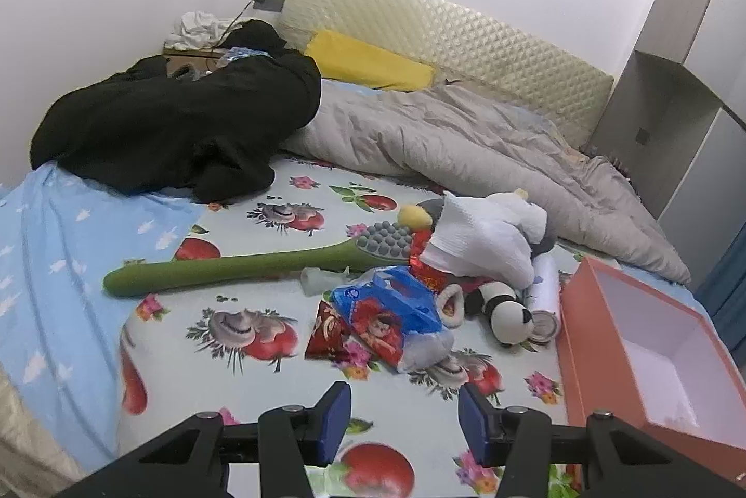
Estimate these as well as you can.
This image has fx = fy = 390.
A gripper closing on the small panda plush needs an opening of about 5.8 centimetres.
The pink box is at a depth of 62.6 centimetres.
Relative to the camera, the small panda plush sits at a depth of 50.3 centimetres.
